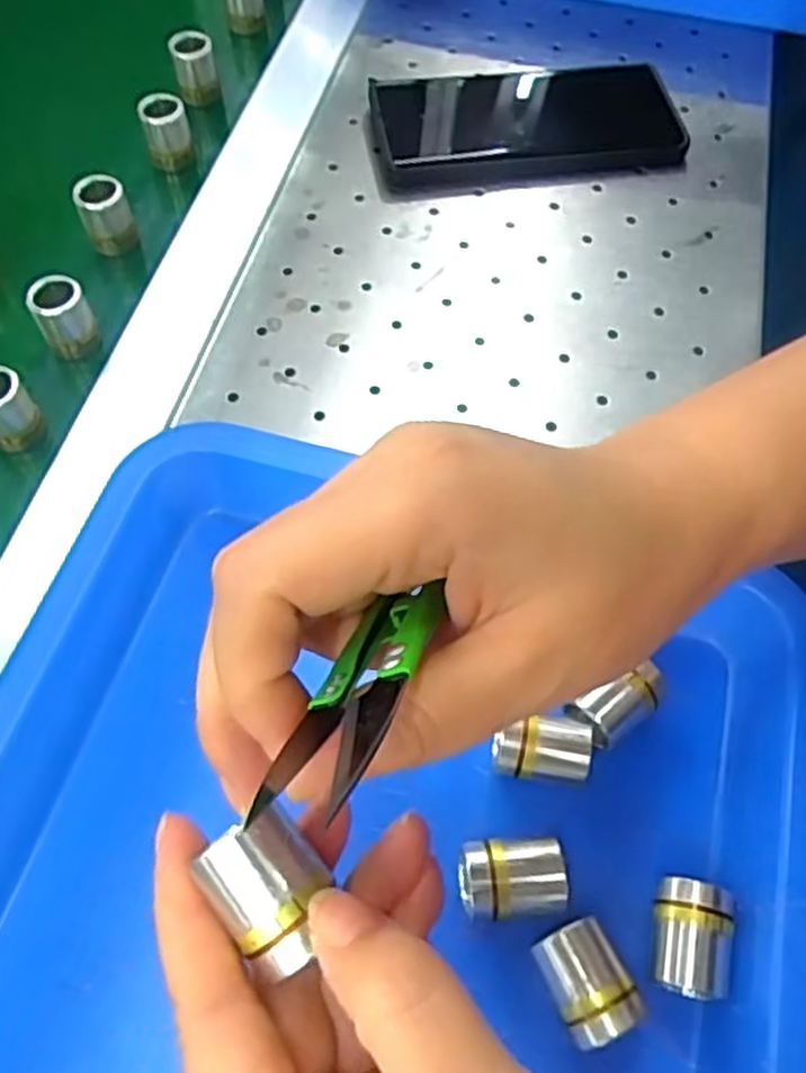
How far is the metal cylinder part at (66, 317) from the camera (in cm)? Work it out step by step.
Opposite edges: (42, 277), (85, 355)
Physical size across the line of sight ≈ 4.1 cm
Size in pixels = sqrt((85 - 42)^2 + (355 - 277)^2) = 89 px
Focal length ≈ 820 px
Depth = focal length * physical size / size in pixels = 820 * 4.1 / 89 = 37.8 cm
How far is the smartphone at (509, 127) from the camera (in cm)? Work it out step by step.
Opposite edges: (373, 139), (681, 119)
Physical size across the line of sight ≈ 17.0 cm
Size in pixels = sqrt((681 - 373)^2 + (139 - 119)^2) = 309 px
Depth = focal length * physical size / size in pixels = 820 * 17.0 / 309 = 45.1 cm
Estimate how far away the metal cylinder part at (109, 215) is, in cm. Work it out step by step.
Opposite edges: (89, 174), (121, 254)
Physical size across the line of sight ≈ 4.3 cm
Size in pixels = sqrt((121 - 89)^2 + (254 - 174)^2) = 86 px
Depth = focal length * physical size / size in pixels = 820 * 4.3 / 86 = 41.0 cm
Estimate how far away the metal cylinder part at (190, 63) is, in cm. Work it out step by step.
Opposite edges: (185, 29), (206, 106)
Physical size across the line of sight ≈ 4.5 cm
Size in pixels = sqrt((206 - 185)^2 + (106 - 29)^2) = 80 px
Depth = focal length * physical size / size in pixels = 820 * 4.5 / 80 = 46.1 cm
